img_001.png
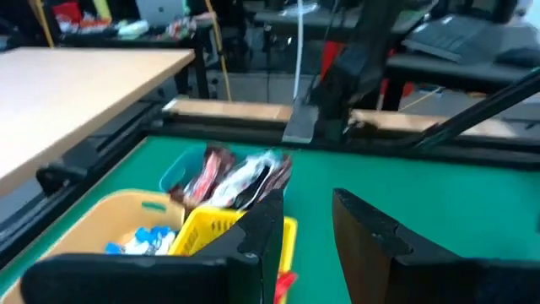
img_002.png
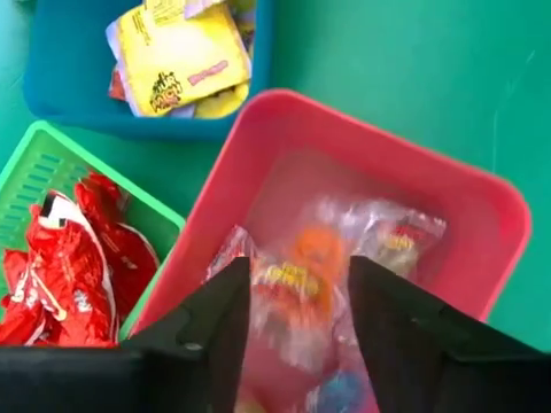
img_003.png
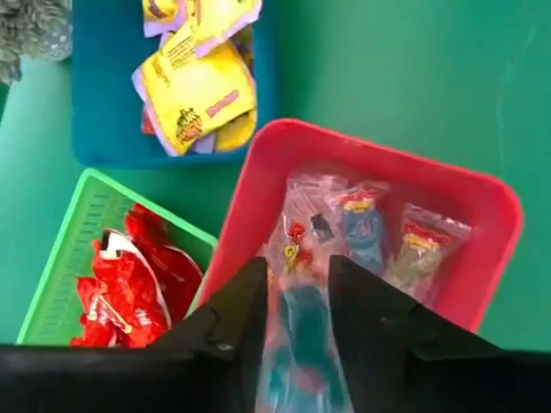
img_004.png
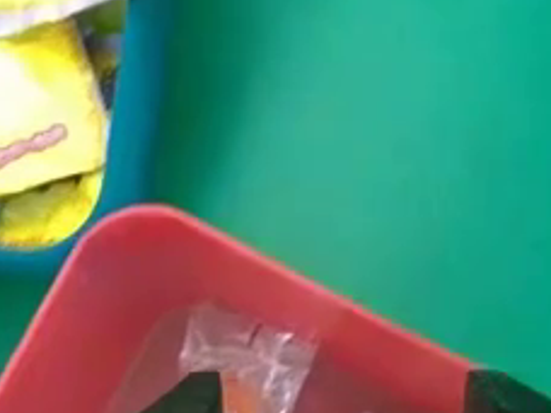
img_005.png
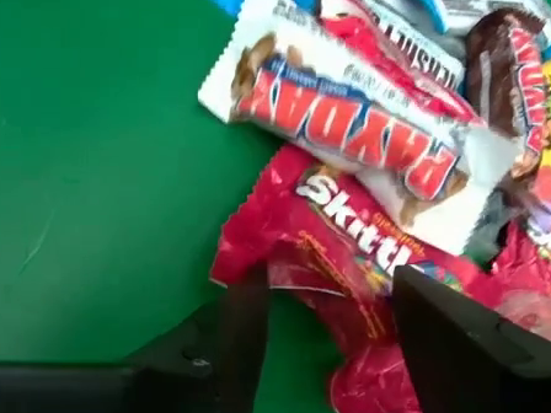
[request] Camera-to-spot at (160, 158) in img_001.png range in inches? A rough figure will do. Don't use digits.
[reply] nineteen inches
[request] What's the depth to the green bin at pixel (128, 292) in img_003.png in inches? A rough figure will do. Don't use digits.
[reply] eight inches
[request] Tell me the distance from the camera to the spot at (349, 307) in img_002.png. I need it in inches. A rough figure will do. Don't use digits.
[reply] eight inches
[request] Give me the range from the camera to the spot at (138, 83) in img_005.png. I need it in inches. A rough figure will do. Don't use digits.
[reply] five inches
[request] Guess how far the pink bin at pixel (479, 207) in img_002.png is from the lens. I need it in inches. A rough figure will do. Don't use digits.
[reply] seven inches
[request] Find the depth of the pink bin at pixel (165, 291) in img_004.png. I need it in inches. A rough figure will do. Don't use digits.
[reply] nine inches
